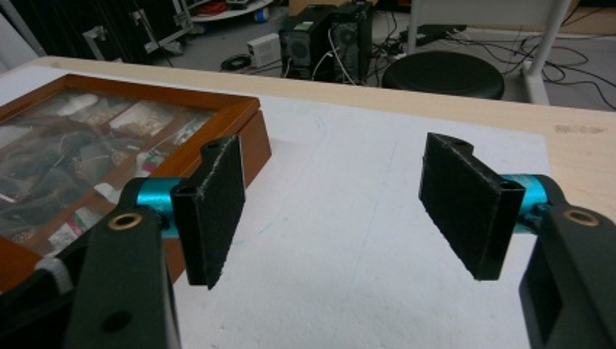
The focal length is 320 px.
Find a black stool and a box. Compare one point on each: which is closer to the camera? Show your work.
Black stool: at (435, 71), depth ≈ 85.4 cm
Box: at (95, 133), depth ≈ 27.3 cm
Depths: 27.3 < 85.4
Answer: box
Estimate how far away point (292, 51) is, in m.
1.56
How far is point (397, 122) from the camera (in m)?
0.32
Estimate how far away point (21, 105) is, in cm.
31.3
